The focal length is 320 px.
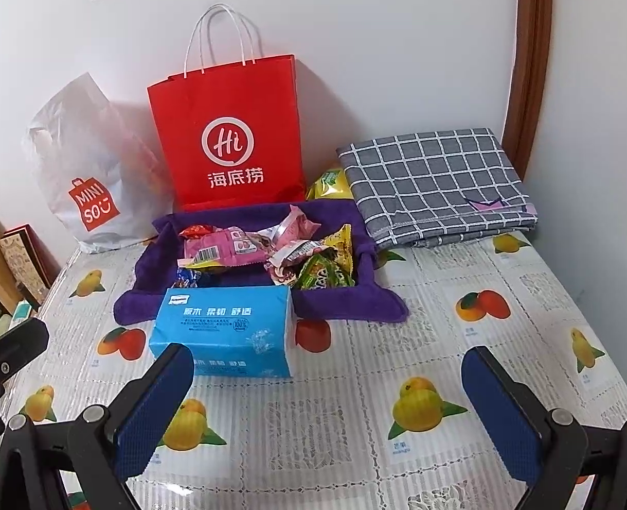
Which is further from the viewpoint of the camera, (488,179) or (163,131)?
(488,179)

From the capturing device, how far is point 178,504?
8.34 inches

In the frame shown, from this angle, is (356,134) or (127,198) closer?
(127,198)

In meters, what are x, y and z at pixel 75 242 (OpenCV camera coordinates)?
(-0.640, -0.034, 0.678)

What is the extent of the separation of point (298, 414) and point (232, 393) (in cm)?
7.6

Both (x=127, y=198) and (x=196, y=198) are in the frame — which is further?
(x=196, y=198)

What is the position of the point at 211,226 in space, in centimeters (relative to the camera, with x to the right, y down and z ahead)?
(-17.1, -4.7, 50.9)

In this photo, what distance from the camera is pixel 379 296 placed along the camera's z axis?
368mm

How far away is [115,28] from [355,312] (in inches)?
24.76

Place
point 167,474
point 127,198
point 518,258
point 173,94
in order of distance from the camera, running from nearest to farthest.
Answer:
point 167,474 → point 173,94 → point 518,258 → point 127,198

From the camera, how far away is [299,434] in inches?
10.71

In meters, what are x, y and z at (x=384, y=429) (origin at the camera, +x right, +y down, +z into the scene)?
(0.067, 0.168, 0.267)

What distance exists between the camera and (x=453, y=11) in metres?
0.413

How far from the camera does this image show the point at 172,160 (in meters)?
0.473

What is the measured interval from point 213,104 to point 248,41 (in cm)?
14.8

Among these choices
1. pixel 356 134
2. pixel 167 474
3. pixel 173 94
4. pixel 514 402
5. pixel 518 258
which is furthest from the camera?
pixel 356 134

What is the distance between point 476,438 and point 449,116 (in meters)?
0.571

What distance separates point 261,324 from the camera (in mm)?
309

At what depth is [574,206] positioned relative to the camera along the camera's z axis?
451 millimetres

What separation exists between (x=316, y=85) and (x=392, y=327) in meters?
0.428

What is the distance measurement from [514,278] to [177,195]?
0.568m

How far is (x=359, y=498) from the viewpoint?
8.56 inches

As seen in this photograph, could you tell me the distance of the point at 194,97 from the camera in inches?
16.03
